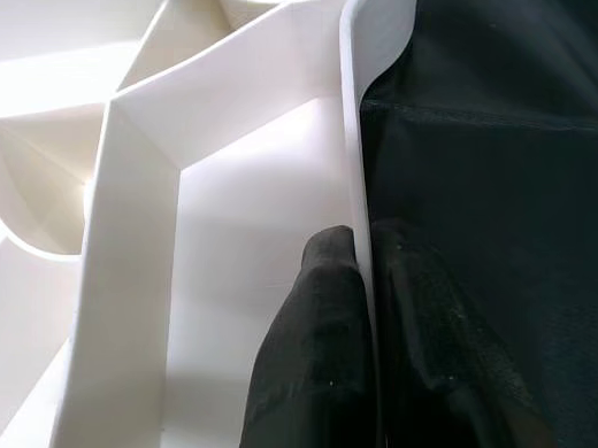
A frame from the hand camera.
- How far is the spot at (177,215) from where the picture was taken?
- approx. 13.9 cm
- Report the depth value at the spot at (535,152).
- approx. 11.4 cm
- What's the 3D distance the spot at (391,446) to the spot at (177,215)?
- approx. 9.5 cm
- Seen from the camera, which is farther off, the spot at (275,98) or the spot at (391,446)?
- the spot at (275,98)
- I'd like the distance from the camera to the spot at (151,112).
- approx. 12.6 cm
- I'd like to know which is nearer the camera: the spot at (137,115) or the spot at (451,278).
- the spot at (451,278)
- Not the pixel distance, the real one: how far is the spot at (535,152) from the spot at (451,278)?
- approx. 6.2 cm
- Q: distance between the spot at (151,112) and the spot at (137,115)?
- approx. 0.4 cm
